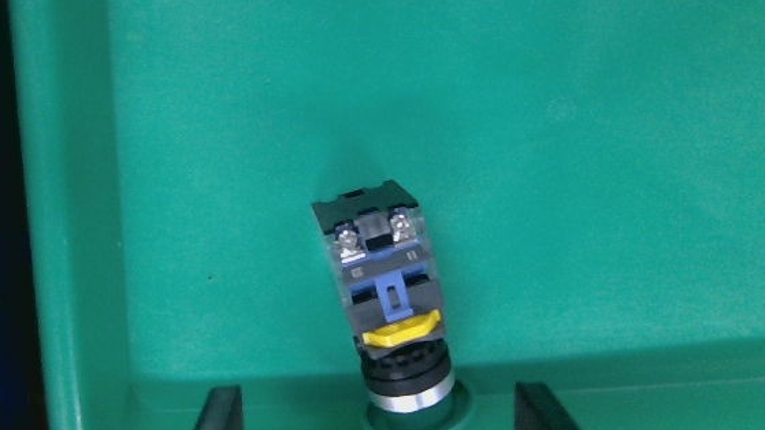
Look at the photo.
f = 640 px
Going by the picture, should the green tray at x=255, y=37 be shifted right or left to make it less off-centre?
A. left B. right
B.
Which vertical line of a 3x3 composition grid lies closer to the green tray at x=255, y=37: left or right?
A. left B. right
A.
